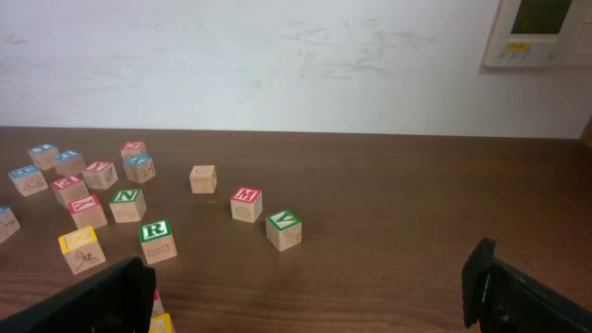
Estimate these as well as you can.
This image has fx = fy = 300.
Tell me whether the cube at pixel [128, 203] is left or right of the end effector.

left

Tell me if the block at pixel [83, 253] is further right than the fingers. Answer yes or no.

no

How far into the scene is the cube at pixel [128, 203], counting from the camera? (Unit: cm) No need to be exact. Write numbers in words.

thirty-six centimetres

